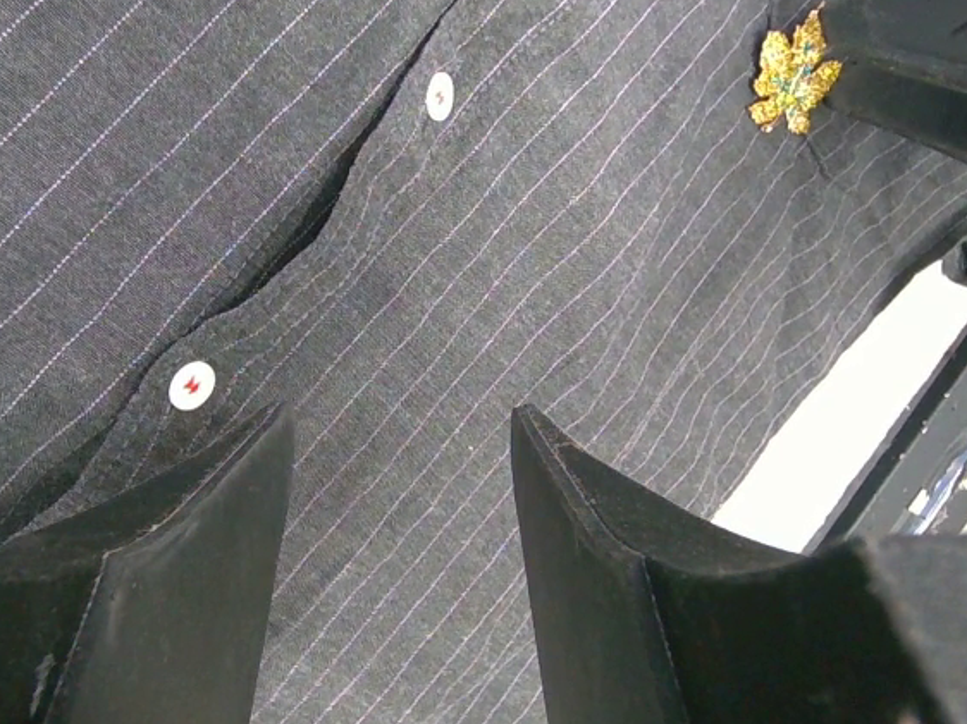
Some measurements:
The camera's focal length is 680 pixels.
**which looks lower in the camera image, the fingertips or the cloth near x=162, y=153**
the fingertips

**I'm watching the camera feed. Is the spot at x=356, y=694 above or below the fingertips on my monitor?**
below

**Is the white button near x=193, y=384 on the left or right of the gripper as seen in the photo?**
left

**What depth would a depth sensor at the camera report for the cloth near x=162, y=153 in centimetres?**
14.1 centimeters

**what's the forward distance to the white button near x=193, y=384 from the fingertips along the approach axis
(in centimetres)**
0.7 centimeters

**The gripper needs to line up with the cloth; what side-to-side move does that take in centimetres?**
5.0 centimeters left

